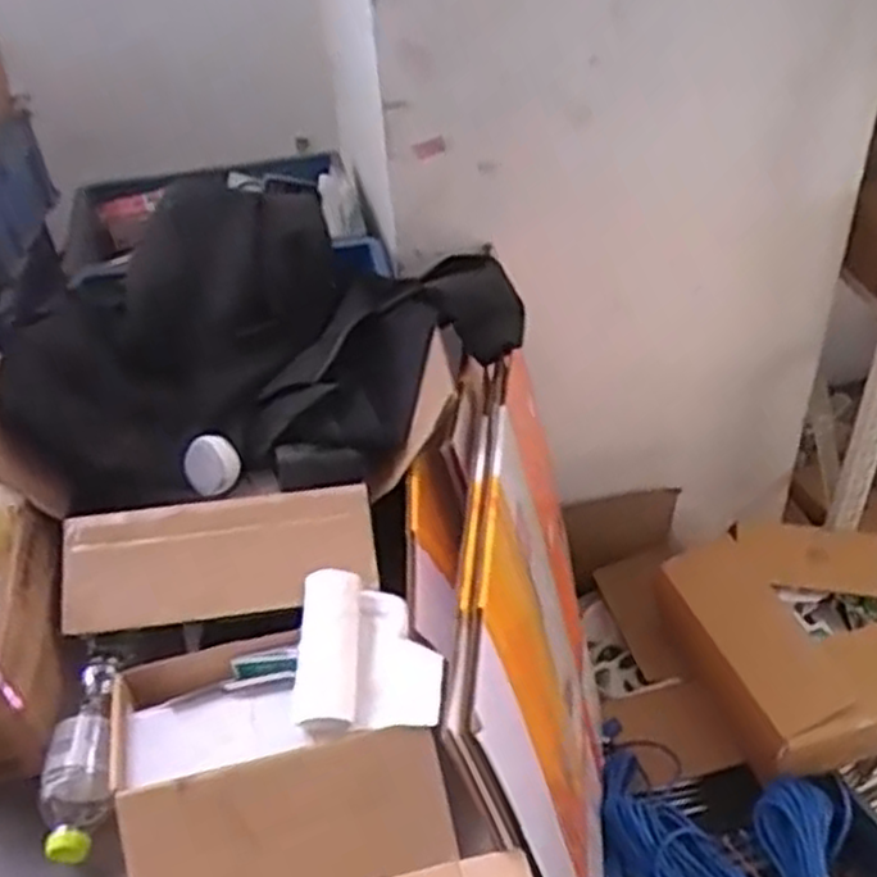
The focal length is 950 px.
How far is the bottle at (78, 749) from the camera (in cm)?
83.0
